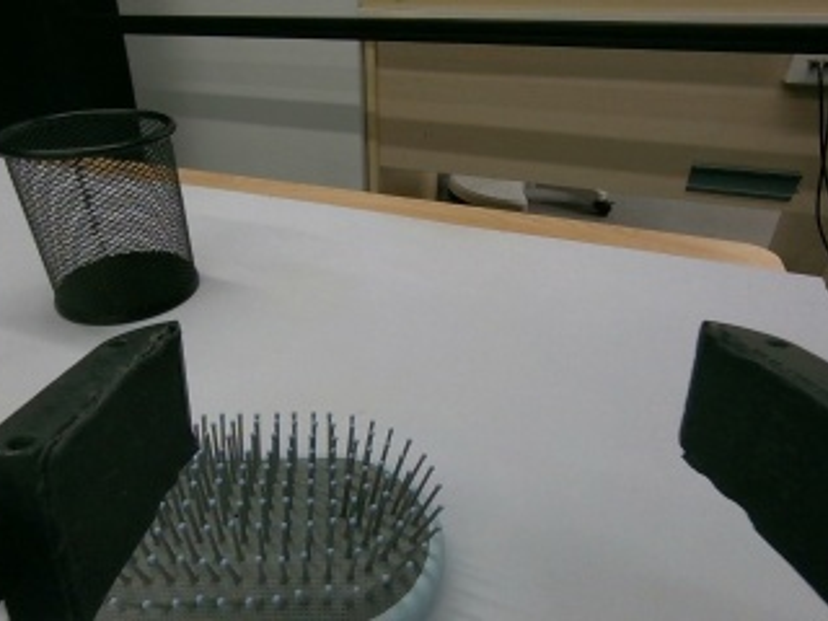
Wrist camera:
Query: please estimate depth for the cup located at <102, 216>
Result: In this image, the depth of the cup located at <102, 216> is roughly 28 cm.
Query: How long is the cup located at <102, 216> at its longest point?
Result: The object referred to as the cup located at <102, 216> is roughly 13 cm long.
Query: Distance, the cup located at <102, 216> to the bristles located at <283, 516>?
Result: A string stretched from the cup located at <102, 216> to the bristles located at <283, 516> would measure 18 cm.
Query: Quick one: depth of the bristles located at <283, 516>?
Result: The camera is separated from the bristles located at <283, 516> by 19 cm.
